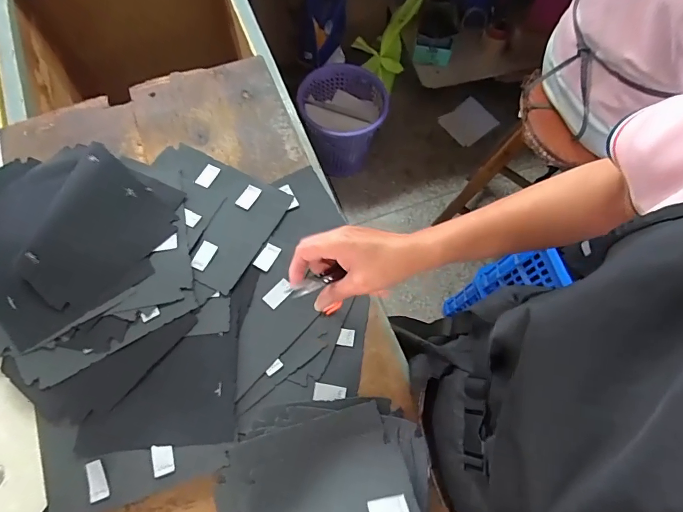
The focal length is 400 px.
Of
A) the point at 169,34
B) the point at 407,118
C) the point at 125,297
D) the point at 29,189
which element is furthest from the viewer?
the point at 407,118

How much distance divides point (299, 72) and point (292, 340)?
119.5 cm

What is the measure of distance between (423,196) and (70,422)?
129.0 cm

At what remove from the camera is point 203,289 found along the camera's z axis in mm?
480

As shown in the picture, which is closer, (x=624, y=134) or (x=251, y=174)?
(x=624, y=134)

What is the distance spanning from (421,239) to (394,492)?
25.3 centimetres

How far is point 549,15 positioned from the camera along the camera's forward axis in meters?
1.342

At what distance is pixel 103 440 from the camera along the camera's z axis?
0.414 meters

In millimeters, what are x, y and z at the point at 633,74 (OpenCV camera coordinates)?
(463, -287, 644)

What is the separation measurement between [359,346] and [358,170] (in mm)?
1107

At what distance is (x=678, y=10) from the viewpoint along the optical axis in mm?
553

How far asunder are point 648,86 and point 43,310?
0.913 meters

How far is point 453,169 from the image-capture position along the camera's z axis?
157.6 cm

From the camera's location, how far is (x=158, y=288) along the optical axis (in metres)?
0.473

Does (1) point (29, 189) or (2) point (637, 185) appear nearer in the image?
(2) point (637, 185)

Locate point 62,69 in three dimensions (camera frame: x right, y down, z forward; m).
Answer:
(-0.681, -0.454, 0.970)

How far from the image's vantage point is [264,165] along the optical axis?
581 mm

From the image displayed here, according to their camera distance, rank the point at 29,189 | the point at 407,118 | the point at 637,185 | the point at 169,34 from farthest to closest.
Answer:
the point at 407,118 > the point at 169,34 > the point at 29,189 > the point at 637,185

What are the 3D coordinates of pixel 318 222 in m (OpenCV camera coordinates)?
(-0.031, -0.046, 0.546)

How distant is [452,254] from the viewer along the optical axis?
1.165 ft

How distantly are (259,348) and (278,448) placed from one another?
0.363 feet

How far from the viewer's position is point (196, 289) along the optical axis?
18.83 inches

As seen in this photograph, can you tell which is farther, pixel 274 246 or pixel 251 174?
pixel 251 174
